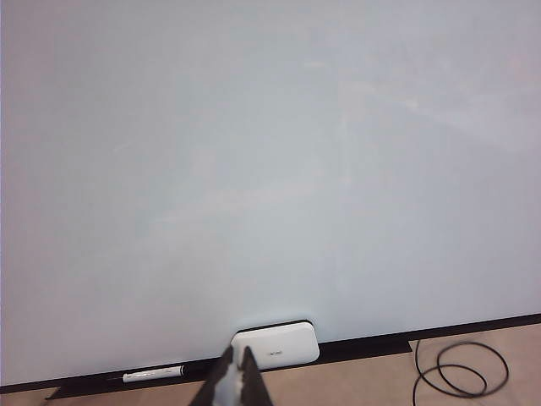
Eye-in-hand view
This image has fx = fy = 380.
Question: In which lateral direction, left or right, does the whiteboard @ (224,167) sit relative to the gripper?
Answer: left

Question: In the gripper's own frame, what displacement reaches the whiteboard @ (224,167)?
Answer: left by 6.9 centimetres, down by 15.0 centimetres, forward by 40.4 centimetres

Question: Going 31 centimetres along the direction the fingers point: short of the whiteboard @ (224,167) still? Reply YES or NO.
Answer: YES

